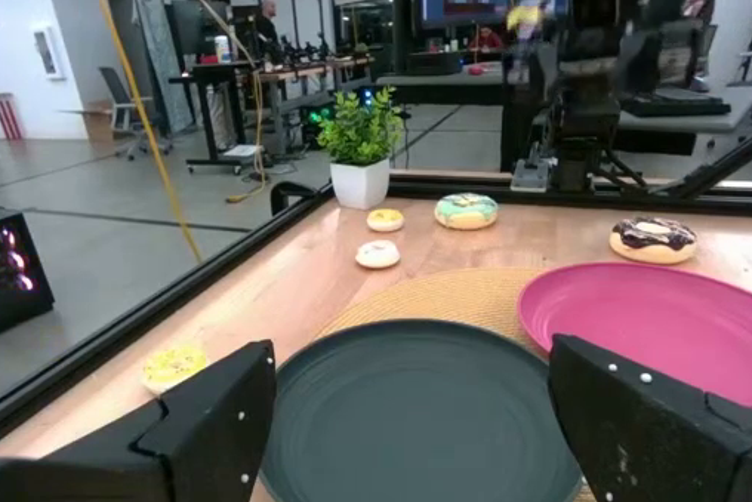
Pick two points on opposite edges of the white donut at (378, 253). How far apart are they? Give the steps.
Real size ≈ 4.7 cm
Edges: (357, 254), (398, 254)
Apparent size = 398 - 357 = 41 px
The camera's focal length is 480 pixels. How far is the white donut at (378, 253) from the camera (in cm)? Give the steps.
Depth = focal length * real size / apparent size = 480 * 4.7 / 41 = 55.0 cm
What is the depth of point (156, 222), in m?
3.421
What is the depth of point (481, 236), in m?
0.608
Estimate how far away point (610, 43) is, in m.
0.480
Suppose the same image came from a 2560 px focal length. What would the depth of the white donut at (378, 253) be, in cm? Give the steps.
Depth = focal length * real size / apparent size = 2560 * 4.7 / 41 = 293.5 cm
